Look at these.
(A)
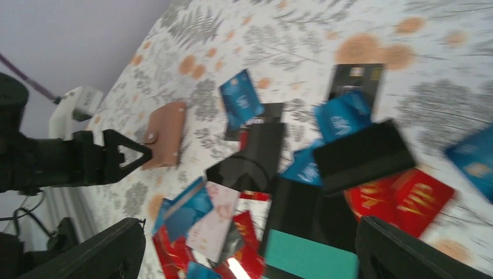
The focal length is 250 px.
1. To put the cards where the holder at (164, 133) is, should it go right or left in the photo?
left
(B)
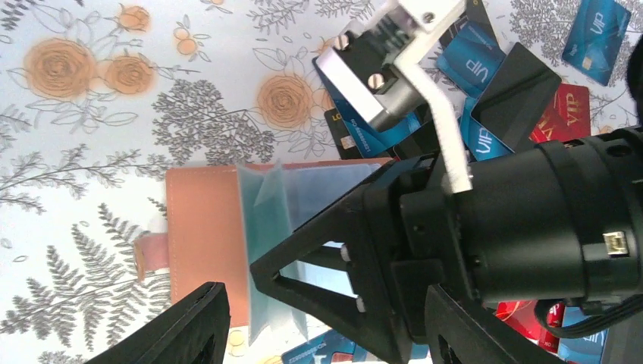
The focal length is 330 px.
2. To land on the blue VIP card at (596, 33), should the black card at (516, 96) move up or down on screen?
up
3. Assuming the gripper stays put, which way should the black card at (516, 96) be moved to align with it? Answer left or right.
left
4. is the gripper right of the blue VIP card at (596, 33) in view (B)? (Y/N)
N
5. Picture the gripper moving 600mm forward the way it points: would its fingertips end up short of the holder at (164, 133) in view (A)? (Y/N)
N
